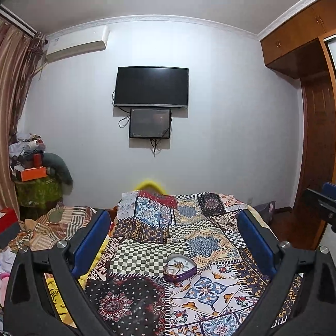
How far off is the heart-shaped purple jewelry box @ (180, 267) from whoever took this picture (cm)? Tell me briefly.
Measured from the camera, the heart-shaped purple jewelry box @ (180, 267) is 41cm away.
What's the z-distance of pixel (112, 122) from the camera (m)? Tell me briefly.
Looking through the camera, pixel (112, 122) is about 1.53m away.
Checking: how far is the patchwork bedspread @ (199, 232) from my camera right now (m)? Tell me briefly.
The estimated depth of the patchwork bedspread @ (199, 232) from the camera is 0.62m.
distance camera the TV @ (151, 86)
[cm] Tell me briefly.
The z-distance from the camera to the TV @ (151, 86) is 143cm.
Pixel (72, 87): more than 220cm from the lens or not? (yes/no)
no
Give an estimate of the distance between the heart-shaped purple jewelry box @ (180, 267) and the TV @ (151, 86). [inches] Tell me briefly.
The real-world distance between the heart-shaped purple jewelry box @ (180, 267) and the TV @ (151, 86) is approximately 60in.
